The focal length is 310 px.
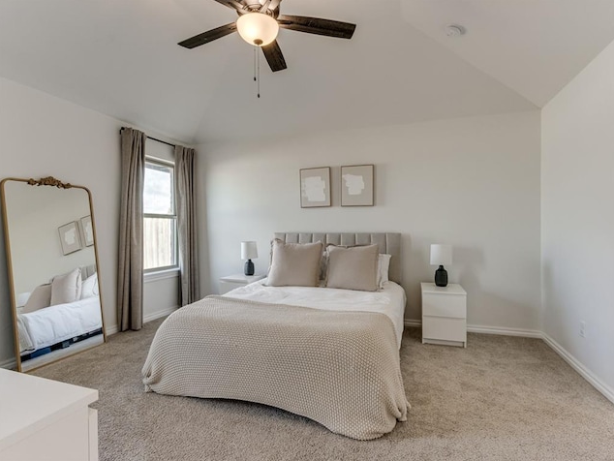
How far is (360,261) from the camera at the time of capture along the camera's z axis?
130 inches

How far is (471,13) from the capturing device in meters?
2.47

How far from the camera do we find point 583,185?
8.53 ft

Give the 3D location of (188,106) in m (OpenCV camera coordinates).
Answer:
(-1.56, -1.64, 4.04)

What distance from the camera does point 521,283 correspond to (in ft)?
11.4

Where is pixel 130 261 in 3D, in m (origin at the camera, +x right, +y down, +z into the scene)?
(-2.18, 0.39, 3.79)

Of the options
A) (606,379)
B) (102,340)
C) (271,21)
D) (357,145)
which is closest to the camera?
(271,21)

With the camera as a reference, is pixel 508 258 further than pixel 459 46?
Yes

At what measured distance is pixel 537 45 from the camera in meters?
2.55

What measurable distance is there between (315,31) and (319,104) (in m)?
1.78

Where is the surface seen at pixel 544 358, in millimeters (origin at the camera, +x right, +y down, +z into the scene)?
(2251, 1215, 2910)

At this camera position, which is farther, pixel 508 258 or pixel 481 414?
pixel 508 258

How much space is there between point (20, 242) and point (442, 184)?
4.39m

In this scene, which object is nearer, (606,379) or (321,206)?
(606,379)

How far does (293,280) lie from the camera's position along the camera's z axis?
3.44m

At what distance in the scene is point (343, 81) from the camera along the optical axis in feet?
11.6

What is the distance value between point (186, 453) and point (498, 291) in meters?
3.47

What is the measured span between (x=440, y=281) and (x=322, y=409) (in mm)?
2144

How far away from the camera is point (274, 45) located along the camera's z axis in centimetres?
224

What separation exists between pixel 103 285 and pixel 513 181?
4.90 meters

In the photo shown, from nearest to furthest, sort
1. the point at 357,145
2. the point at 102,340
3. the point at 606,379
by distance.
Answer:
1. the point at 606,379
2. the point at 102,340
3. the point at 357,145

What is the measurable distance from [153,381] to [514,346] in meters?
3.46

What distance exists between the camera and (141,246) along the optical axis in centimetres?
389
